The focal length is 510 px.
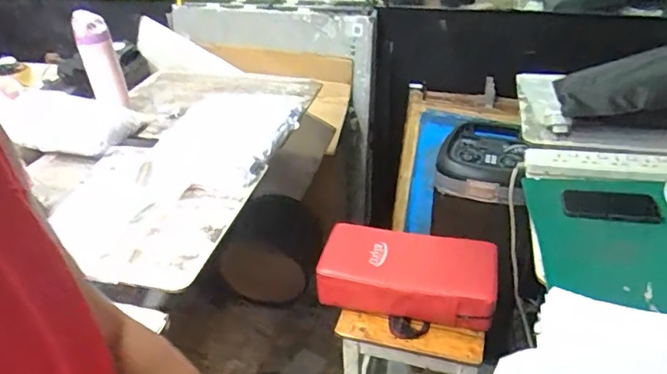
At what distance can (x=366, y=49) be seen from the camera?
1652mm

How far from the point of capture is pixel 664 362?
2.107 ft

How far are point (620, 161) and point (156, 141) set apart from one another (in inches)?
41.47

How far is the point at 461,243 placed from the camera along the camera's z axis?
125.1 cm

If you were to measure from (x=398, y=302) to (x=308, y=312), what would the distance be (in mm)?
648

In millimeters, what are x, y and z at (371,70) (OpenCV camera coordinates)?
(123, -383, 1679)

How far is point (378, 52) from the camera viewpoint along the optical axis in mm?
1652

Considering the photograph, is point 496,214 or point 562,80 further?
point 562,80

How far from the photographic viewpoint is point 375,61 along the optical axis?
1695 millimetres

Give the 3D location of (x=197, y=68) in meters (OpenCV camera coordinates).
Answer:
(-0.411, -0.360, 1.547)

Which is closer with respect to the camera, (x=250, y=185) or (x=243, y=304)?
(x=250, y=185)

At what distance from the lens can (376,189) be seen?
1.862 metres

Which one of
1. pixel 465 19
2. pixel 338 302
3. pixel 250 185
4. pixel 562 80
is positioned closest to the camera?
pixel 250 185

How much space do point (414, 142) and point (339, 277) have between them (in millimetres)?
748

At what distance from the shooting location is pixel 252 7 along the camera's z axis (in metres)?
1.734

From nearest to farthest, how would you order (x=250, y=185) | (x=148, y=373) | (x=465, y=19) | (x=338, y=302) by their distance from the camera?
(x=148, y=373)
(x=250, y=185)
(x=338, y=302)
(x=465, y=19)

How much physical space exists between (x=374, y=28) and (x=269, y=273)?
0.893m

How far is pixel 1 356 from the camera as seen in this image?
192mm

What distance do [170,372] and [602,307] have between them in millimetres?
578

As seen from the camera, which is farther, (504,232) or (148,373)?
(504,232)

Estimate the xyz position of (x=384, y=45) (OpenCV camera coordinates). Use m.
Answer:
(0.165, -0.454, 1.634)

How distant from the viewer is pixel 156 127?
50.48 inches

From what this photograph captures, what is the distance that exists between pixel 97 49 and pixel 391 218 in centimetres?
111.3
